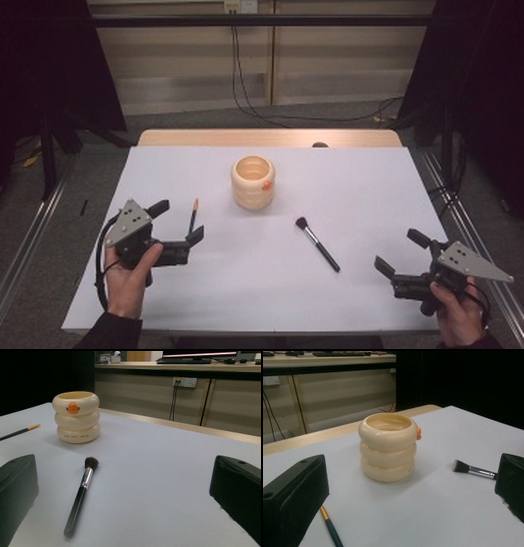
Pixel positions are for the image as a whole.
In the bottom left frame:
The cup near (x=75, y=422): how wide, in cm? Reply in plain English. My estimate is 9.5 cm.
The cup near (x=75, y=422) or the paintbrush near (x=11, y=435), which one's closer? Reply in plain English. Going with the cup.
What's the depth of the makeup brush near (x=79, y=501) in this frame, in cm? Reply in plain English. Around 23.2 cm.
